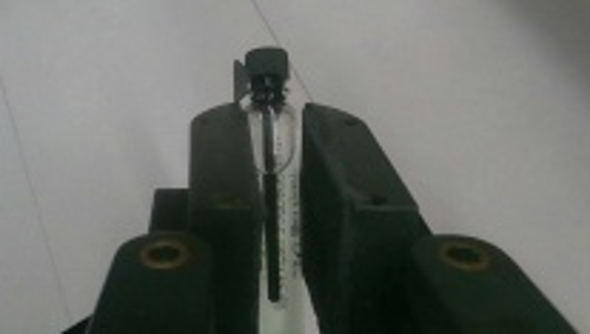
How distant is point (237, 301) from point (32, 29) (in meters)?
0.170

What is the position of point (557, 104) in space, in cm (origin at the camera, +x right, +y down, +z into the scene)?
(8.1, -2.0, 20.5)

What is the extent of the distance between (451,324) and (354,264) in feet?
0.052

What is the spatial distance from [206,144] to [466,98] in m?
0.137

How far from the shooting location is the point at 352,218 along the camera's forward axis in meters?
0.076

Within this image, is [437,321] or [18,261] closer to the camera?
[437,321]

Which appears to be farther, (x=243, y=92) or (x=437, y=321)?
(x=243, y=92)

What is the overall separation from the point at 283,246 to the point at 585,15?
0.175m

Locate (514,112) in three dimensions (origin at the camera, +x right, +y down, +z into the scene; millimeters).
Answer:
(68, -17, 203)

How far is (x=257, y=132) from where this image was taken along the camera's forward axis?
0.301ft

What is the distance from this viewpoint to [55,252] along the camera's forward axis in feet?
0.579

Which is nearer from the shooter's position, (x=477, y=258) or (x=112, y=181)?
(x=477, y=258)

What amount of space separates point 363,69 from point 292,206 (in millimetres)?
125

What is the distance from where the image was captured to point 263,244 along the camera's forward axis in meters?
0.091

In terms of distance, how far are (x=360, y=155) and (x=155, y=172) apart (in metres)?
0.114

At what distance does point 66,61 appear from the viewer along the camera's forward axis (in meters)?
0.204

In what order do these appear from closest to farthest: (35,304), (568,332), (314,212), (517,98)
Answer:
(568,332)
(314,212)
(35,304)
(517,98)

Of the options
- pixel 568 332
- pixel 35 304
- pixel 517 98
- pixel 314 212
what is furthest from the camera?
pixel 517 98

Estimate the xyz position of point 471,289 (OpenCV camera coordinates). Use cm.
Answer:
(1.8, 1.3, 6.9)

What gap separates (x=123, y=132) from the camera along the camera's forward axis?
194mm

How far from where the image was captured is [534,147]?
0.651ft

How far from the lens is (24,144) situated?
0.190 metres

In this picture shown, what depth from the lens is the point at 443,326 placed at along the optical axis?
0.215 ft
